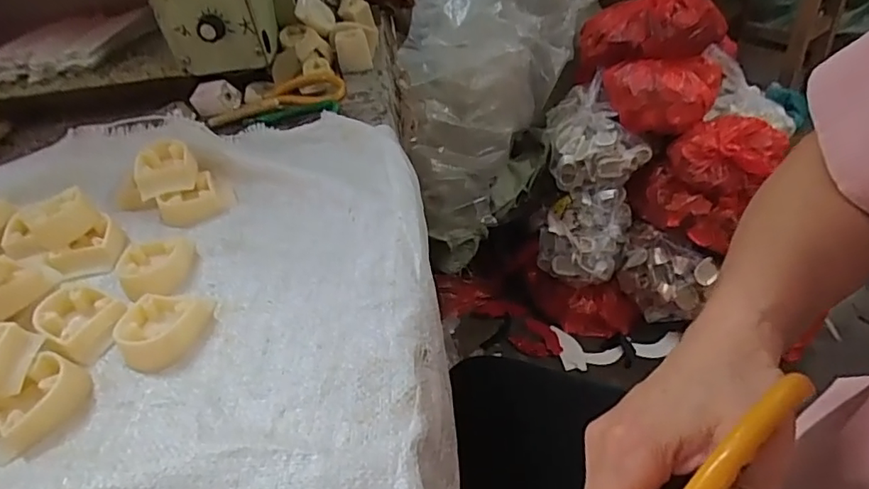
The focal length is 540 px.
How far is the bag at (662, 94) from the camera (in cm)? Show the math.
Edges: (603, 85), (722, 77)
Actual size ≈ 23.6 cm
Apparent size = √((722 − 603)² + (85 − 77)²) = 119 px
Distance = focal length × actual size / apparent size = 540 × 23.6 / 119 = 107.1 cm
